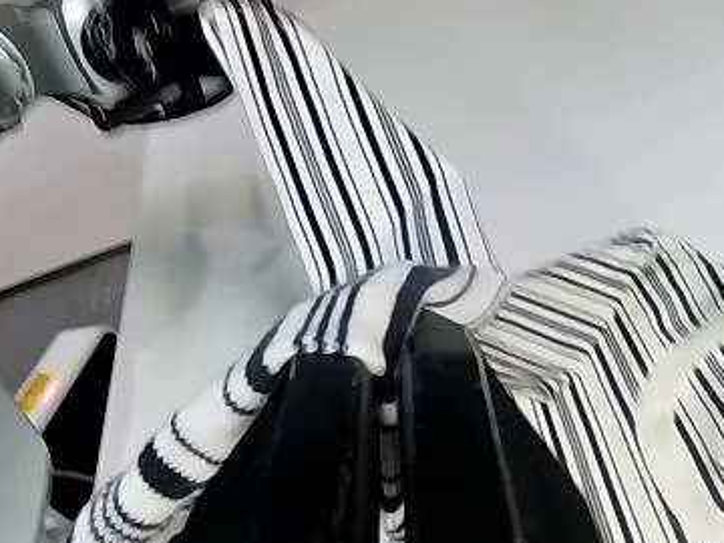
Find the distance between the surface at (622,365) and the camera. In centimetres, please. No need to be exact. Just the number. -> 30
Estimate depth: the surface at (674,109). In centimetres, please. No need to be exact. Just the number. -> 45
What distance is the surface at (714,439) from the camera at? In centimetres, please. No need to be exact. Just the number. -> 26
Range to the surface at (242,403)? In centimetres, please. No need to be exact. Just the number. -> 10
